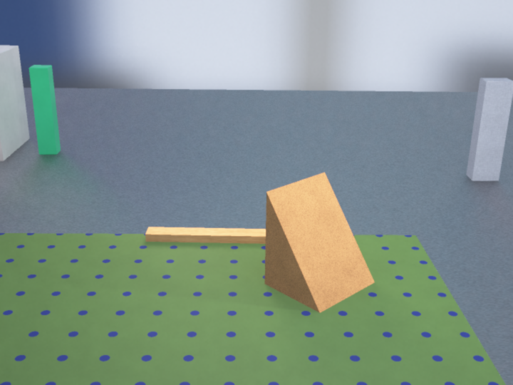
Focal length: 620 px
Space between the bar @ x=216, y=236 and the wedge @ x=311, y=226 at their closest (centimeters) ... 6.5
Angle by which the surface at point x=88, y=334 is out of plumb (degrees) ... 90
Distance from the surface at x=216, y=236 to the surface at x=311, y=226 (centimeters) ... 23.8
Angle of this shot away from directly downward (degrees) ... 69
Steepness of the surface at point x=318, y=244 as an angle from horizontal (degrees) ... 54
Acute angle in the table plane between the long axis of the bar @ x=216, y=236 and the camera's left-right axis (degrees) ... 1
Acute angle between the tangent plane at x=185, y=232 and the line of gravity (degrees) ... 88
